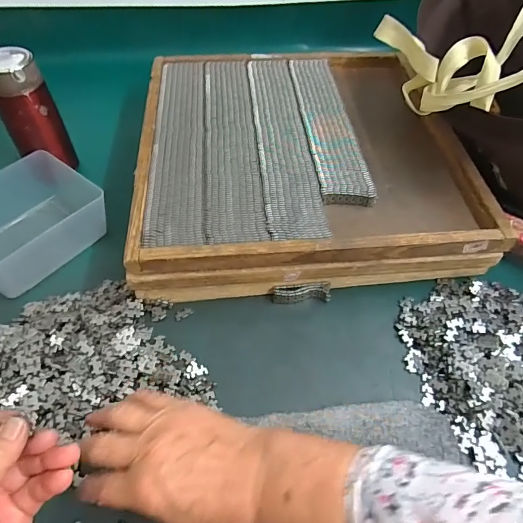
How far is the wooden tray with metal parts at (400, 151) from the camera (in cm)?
55.7
